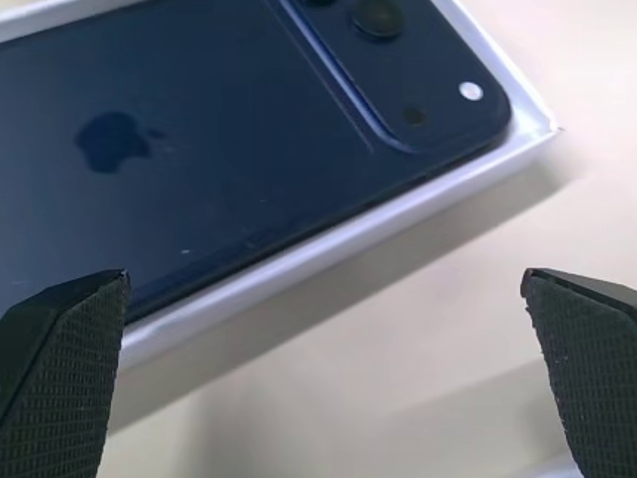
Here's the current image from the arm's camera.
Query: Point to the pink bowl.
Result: I can't spot any pink bowl.
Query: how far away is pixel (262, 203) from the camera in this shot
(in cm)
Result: 13.7 centimeters
